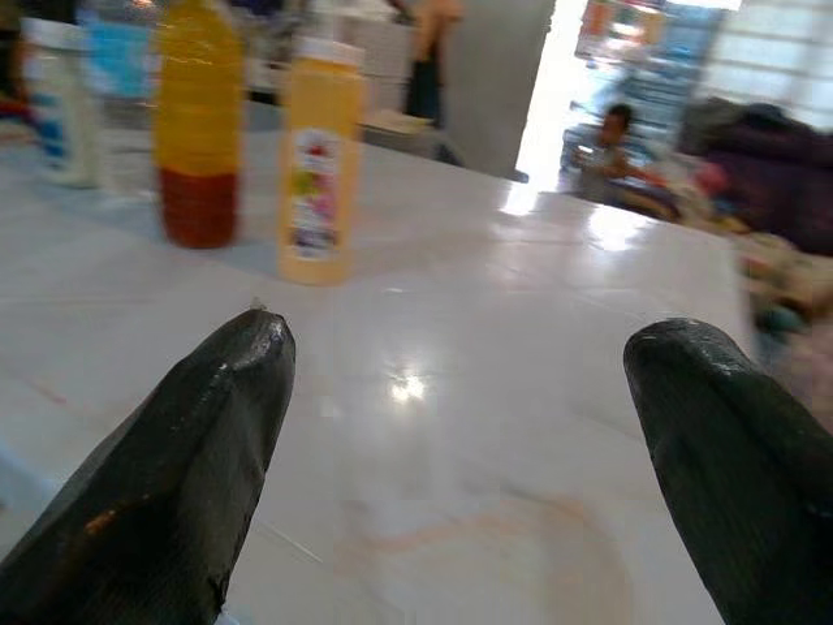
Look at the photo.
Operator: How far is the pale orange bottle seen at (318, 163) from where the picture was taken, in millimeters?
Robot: 347mm.
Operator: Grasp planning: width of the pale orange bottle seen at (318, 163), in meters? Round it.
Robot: 0.05m.
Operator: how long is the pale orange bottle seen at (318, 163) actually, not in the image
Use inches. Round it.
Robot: 6in.
